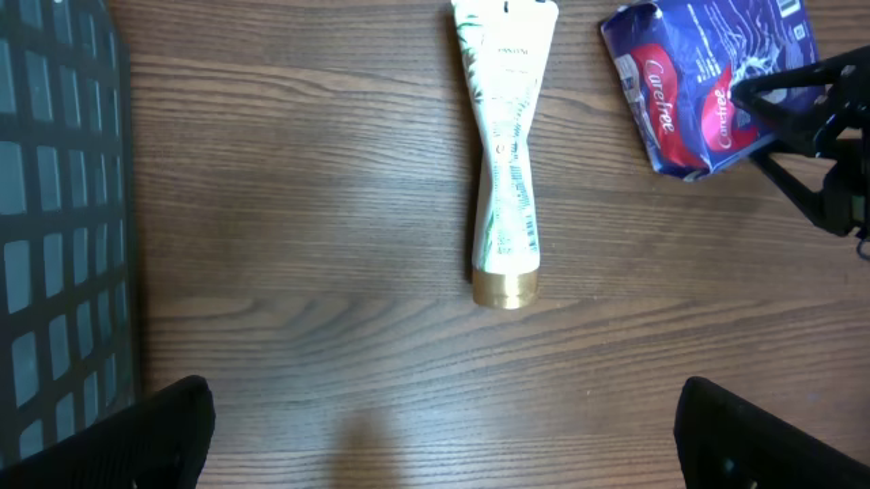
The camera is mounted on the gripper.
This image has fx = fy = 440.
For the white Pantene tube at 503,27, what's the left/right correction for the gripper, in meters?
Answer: 0.043 meters to the right to line up with the white Pantene tube at 503,27.
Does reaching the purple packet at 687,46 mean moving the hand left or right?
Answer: It's right for the purple packet at 687,46.
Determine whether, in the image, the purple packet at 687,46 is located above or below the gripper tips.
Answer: In the image, the purple packet at 687,46 is above the gripper tips.
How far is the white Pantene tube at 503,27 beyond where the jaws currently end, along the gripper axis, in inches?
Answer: Around 9.6 inches forward.
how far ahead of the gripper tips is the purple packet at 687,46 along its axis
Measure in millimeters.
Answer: 241 millimeters from the fingertips.
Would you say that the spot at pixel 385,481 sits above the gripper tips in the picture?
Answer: No.
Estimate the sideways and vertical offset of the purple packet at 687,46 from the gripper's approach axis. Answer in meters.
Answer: The in-plane displacement from the gripper axis to the purple packet at 687,46 amounts to 0.162 meters to the right and 0.063 meters up.
